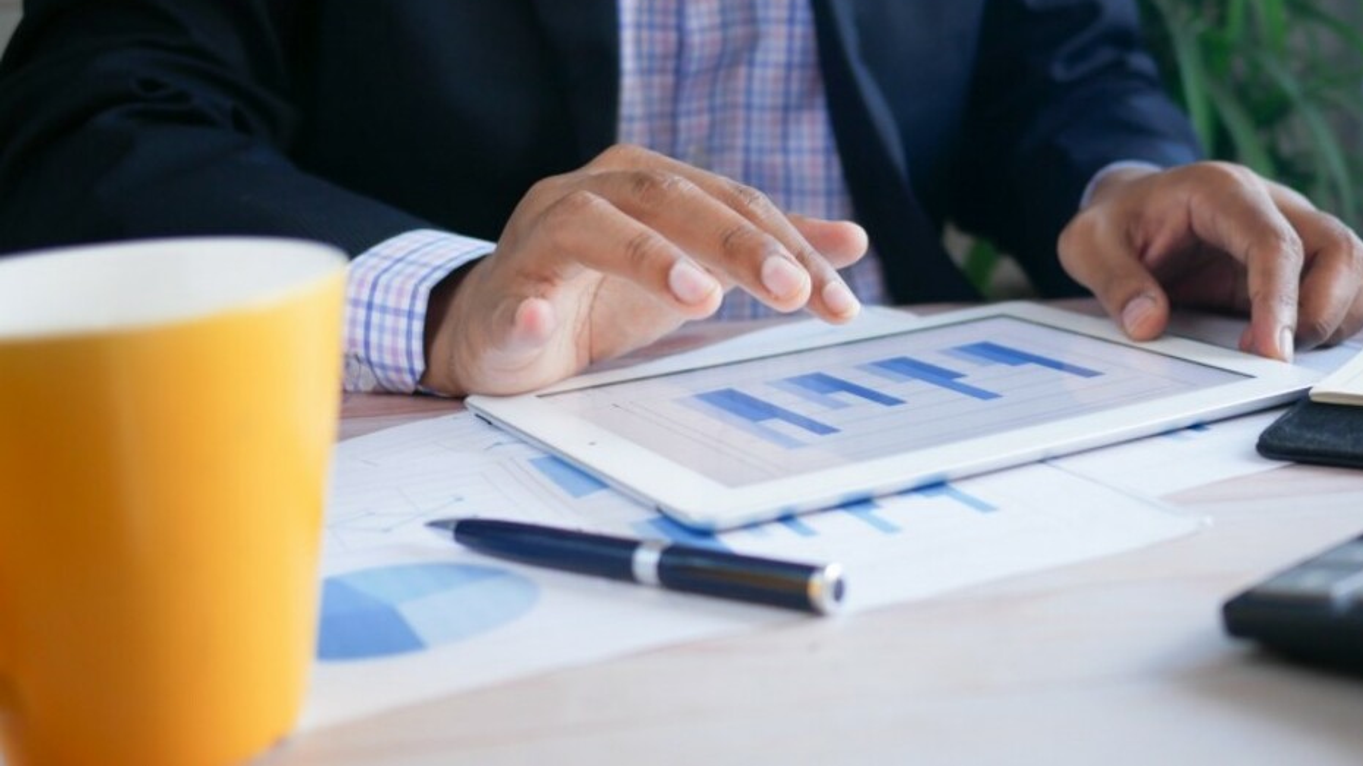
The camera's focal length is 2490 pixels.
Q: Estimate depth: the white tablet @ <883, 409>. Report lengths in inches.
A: Its depth is about 36.3 in.
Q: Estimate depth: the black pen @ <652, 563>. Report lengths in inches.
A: Its depth is about 29.3 in.
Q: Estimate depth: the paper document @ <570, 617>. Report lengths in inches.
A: Its depth is about 28.7 in.
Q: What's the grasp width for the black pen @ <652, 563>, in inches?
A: My estimate is 0.5 in.
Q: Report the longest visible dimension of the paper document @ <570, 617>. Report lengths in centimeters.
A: I make the paper document @ <570, 617> about 27.2 cm.
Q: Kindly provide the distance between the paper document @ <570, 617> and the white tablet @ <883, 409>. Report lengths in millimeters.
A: The distance is about 219 mm.
